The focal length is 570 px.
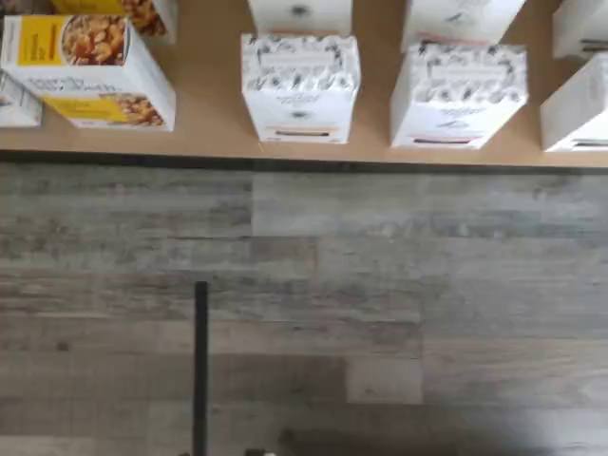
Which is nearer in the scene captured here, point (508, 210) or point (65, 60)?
point (65, 60)

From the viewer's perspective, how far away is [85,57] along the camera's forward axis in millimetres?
592

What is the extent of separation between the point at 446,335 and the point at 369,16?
465mm

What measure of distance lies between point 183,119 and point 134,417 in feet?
1.381

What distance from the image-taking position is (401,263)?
0.829 m

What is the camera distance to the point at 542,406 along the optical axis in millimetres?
795

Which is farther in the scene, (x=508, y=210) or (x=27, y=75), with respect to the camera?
(x=508, y=210)

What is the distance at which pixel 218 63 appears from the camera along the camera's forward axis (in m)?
0.800

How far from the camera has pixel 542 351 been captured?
806 millimetres

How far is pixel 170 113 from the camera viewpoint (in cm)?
76.4

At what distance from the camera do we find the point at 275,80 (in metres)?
0.604

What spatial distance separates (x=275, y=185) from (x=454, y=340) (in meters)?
0.341

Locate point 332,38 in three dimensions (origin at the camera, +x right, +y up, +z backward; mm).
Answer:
(21, 209, -602)

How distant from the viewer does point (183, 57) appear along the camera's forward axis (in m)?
0.801

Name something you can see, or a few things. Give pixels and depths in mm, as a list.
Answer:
- tan shelf board [209, 123]: 787 mm
- pink-red strip [445, 141]: 739 mm

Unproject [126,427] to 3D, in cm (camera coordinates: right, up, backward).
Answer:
(-25.9, -26.4, -80.6)

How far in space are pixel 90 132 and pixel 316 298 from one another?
1.274ft

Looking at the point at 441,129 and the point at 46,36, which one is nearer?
the point at 46,36
